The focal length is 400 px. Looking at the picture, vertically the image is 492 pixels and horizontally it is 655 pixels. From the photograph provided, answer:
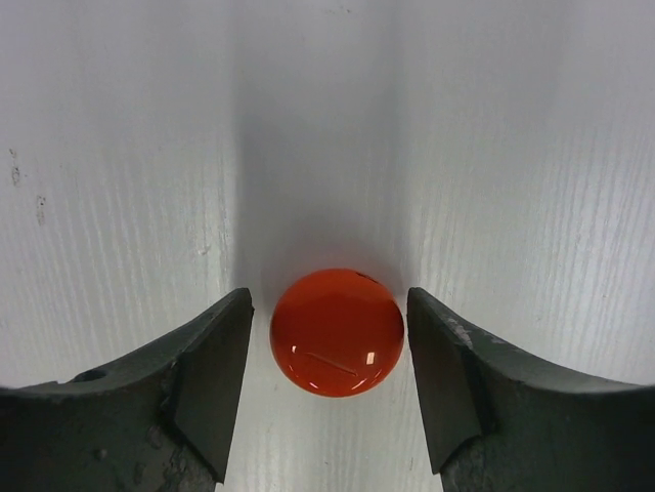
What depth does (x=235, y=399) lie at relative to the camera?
0.419 ft

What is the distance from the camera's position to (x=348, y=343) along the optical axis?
137 mm

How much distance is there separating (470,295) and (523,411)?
0.095m

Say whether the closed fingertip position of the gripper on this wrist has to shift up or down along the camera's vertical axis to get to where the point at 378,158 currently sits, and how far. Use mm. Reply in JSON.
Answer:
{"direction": "up", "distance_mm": 49}

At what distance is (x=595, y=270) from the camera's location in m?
0.149

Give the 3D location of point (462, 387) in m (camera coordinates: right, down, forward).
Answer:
(0.029, 0.032, 0.089)

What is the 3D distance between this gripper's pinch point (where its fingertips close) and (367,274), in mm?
17

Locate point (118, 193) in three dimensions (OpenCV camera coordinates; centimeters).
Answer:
(-7.6, -1.8, 14.0)

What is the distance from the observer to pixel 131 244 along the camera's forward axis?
0.479 feet

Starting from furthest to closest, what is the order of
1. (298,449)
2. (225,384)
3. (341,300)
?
(298,449), (341,300), (225,384)

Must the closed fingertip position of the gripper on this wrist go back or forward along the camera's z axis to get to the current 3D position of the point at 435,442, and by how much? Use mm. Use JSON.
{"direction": "back", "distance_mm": 38}

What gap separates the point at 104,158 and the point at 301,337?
0.300ft

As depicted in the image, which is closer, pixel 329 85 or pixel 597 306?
pixel 329 85

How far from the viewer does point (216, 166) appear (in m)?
0.137

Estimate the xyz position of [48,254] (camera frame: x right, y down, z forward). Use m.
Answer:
(-0.106, 0.004, 0.147)

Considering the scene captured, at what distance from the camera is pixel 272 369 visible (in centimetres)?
16.2

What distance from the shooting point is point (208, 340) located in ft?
0.326

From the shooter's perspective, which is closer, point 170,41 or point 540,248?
point 170,41

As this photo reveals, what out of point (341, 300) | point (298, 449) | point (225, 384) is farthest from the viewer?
point (298, 449)

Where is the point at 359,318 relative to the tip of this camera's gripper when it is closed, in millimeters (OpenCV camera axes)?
(11, 6, -13)

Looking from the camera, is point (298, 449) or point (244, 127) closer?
point (244, 127)

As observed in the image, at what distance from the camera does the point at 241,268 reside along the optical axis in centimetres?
14.9

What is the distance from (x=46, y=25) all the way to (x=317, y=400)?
6.43 inches

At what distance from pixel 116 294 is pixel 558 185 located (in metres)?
0.168

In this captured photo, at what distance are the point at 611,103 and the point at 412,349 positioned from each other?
10.6 cm

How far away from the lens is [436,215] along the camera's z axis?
143mm

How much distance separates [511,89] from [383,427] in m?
0.141
